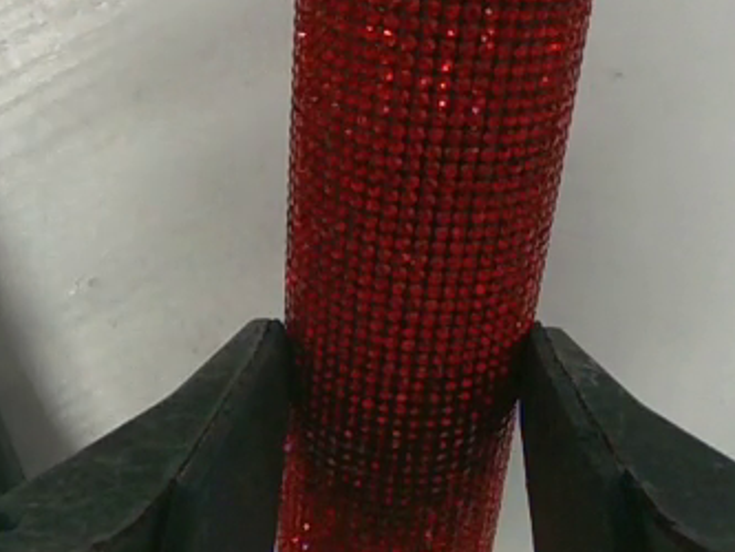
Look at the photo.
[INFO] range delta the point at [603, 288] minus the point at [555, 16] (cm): 11.8
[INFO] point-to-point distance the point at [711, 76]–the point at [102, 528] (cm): 18.6
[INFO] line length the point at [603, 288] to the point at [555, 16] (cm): 12.7
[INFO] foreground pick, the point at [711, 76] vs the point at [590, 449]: point at [590, 449]
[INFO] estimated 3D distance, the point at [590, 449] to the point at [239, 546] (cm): 3.7
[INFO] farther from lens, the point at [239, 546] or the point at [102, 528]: point at [239, 546]
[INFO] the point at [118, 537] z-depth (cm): 6.9
